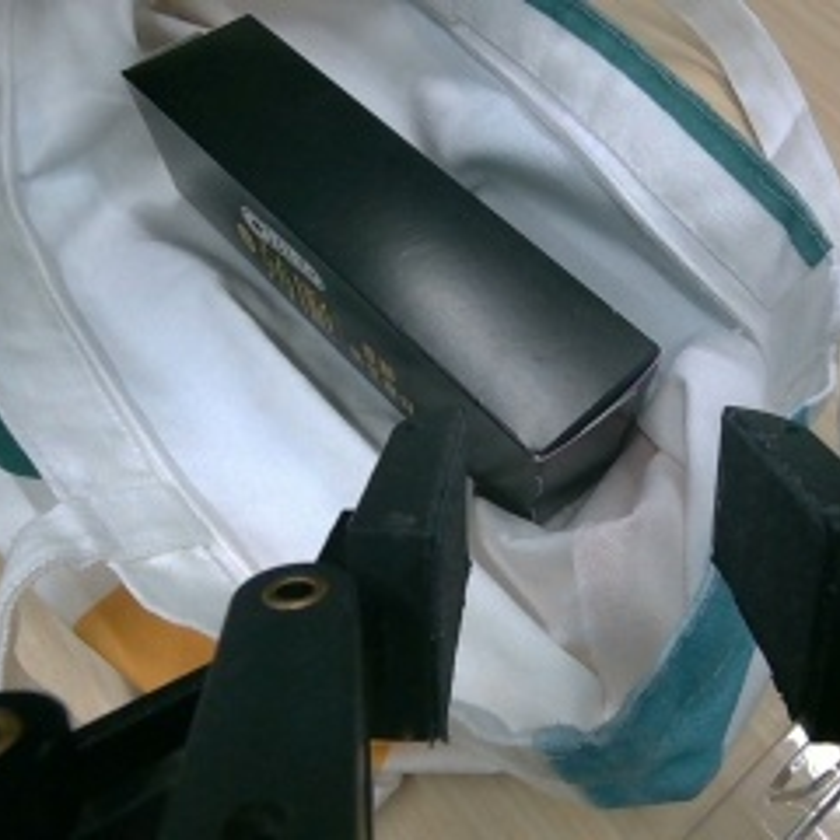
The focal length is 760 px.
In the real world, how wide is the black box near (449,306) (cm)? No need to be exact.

6

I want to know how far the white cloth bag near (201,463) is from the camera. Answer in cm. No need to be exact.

21

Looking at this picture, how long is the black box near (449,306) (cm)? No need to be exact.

19

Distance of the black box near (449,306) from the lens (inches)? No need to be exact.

8

